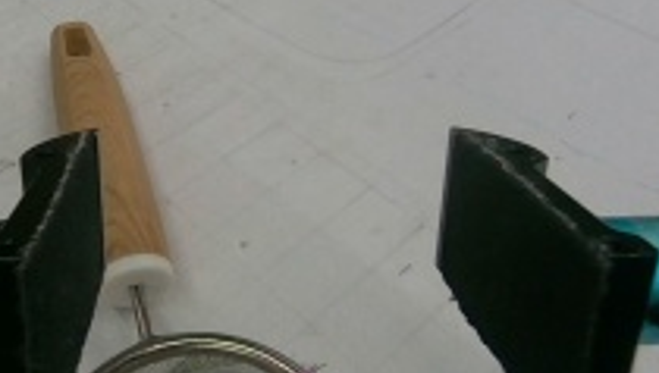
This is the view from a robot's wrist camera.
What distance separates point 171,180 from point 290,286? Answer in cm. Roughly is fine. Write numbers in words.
five centimetres

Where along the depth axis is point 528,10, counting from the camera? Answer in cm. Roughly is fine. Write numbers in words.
twenty-eight centimetres

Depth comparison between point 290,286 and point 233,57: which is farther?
point 233,57

